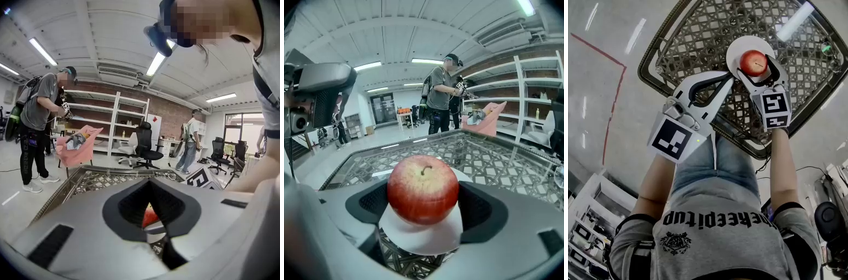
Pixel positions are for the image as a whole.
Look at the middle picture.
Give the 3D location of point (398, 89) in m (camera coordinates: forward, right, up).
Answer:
(4.623, -1.672, 3.221)

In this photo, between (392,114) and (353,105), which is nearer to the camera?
(353,105)

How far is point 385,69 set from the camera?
2.373 meters

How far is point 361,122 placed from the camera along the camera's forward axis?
3.295 meters

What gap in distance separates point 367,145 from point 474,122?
2.919 metres

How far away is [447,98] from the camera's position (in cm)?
107.7

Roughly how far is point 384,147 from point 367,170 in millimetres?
132

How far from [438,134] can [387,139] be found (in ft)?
8.716

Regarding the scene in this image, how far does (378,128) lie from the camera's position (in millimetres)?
4947

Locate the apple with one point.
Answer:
[422, 188]

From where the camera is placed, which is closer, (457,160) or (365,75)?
(457,160)

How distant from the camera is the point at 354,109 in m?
2.991

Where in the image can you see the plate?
[424,240]

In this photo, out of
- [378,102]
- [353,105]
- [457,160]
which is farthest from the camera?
[378,102]

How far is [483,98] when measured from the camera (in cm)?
189.6

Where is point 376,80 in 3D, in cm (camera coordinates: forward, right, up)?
(307.9, -229.4, 281.1)

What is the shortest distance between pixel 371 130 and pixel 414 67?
3589 mm

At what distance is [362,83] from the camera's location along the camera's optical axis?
2917 mm

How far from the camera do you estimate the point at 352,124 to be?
3.119 meters
